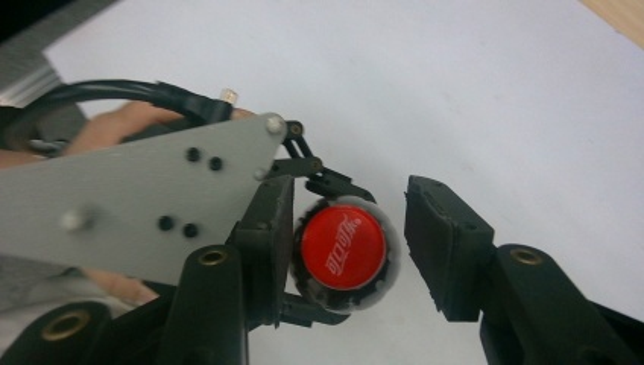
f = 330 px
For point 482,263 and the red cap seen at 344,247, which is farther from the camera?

The red cap seen at 344,247.

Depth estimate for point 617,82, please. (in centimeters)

Approximately 31.6 cm.

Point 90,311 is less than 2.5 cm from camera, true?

Nope.

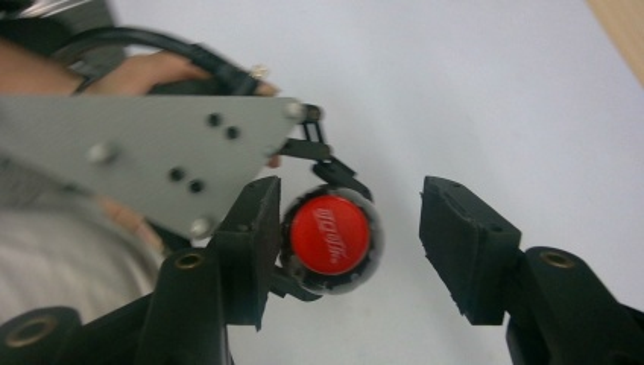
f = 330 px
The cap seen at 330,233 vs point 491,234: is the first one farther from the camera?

Yep.

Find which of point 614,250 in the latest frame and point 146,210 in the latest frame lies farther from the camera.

Point 614,250 in the latest frame.

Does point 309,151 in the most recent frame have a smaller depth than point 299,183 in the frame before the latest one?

Yep.

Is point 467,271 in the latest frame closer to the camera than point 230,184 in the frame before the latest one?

Yep.

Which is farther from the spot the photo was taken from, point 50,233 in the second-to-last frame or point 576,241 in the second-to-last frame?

Point 576,241 in the second-to-last frame.

